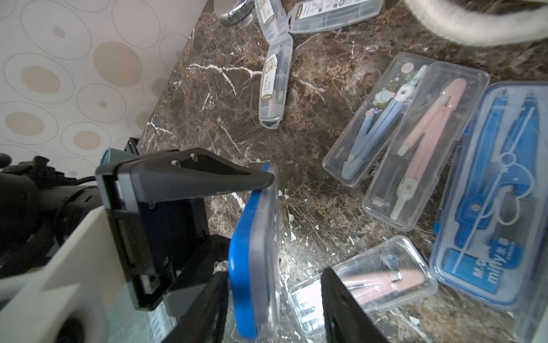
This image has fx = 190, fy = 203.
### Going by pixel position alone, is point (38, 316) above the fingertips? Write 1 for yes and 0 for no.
0.

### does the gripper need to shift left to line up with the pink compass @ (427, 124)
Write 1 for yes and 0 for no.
0

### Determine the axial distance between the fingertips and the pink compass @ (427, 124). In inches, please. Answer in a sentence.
That'd be 4.4 inches.

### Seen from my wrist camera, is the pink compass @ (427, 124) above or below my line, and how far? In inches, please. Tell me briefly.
Should be 1.8 inches up.

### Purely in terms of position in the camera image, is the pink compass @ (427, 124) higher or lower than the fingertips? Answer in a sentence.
In the camera image, the pink compass @ (427, 124) appears higher than the fingertips.

